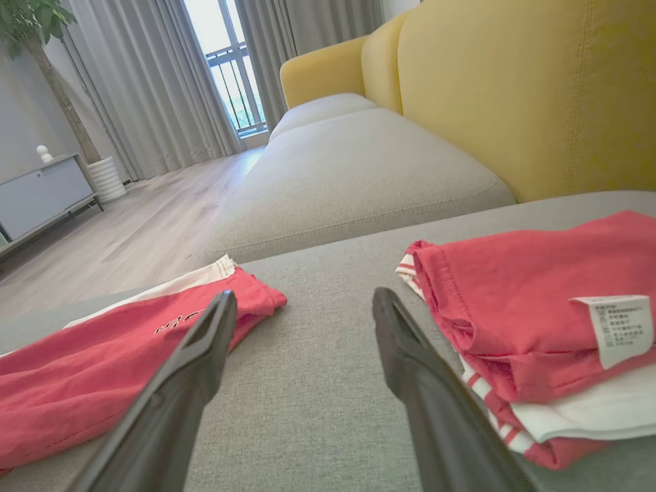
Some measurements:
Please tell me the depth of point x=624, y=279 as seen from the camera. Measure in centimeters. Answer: approx. 20.6 centimeters
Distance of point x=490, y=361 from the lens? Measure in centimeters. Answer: approx. 18.0 centimeters
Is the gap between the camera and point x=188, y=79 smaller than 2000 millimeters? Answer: no
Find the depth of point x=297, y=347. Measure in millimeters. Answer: approx. 243 millimeters
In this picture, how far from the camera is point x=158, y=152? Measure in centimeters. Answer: approx. 360.1 centimeters
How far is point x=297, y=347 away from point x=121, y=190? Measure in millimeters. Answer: approx. 3458 millimeters
